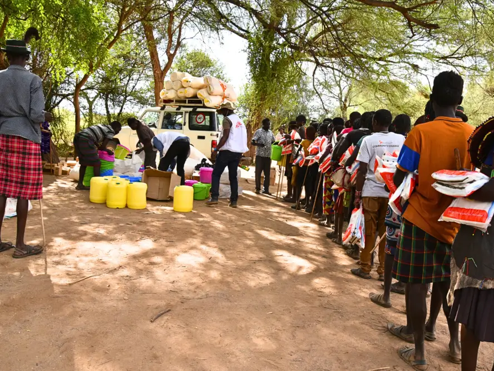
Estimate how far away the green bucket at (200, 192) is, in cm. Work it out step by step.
Endpoints: (200, 182), (200, 200)
Actual size ≈ 34.9 cm
Apparent size = 200 - 182 = 18 px
Focal length ≈ 430 px
Distance = focal length · actual size / apparent size = 430 · 34.9 / 18 = 833.7 cm
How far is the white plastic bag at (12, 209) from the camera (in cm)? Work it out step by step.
Endpoints: (5, 208), (32, 208)
Actual size ≈ 34.9 cm
Apparent size = 32 - 5 = 27 px
Distance = focal length · actual size / apparent size = 430 · 34.9 / 27 = 555.8 cm
